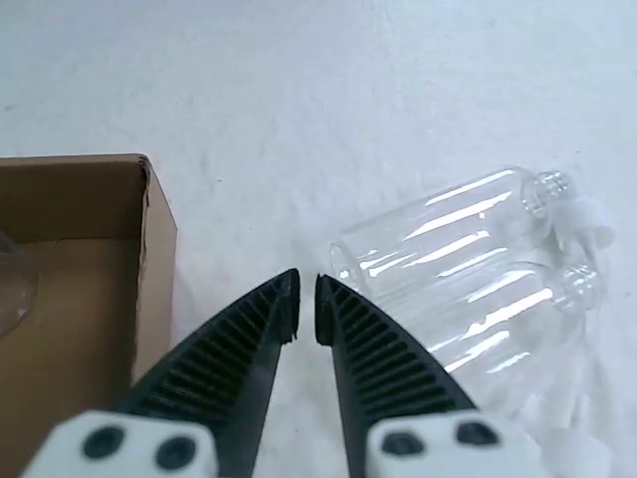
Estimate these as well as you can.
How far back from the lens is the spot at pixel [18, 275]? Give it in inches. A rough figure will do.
8 in
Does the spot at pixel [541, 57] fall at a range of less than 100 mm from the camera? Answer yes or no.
no
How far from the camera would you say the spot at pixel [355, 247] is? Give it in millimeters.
218 mm
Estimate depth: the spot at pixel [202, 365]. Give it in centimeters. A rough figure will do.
10 cm
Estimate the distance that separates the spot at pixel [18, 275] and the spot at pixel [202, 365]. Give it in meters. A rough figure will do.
0.14 m
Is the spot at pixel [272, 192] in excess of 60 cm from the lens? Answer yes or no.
no
